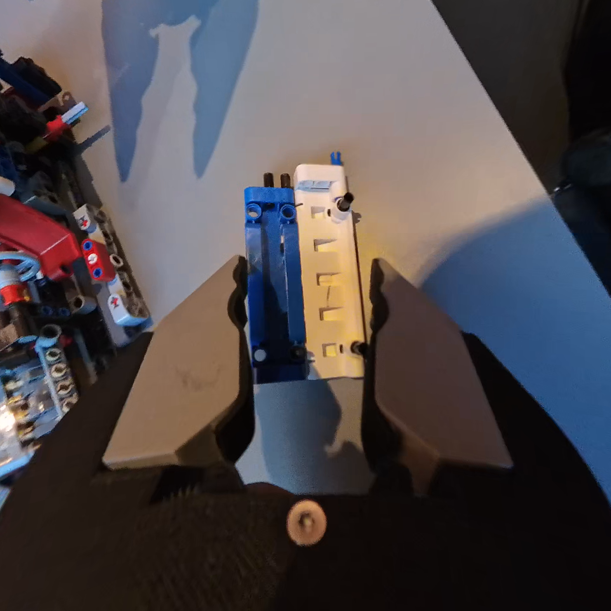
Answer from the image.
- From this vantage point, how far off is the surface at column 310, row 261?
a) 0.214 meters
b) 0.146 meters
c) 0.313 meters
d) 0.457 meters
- b)
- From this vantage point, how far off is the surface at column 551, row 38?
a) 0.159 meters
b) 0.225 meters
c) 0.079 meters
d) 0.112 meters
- b)
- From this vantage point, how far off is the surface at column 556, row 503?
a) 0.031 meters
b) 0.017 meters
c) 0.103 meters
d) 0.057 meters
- d)
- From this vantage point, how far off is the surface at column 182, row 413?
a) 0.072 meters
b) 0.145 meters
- a)
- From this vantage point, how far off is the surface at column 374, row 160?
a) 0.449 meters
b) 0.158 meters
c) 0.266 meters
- b)
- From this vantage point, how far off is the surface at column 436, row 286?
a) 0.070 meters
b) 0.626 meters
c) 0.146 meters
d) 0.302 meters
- c)
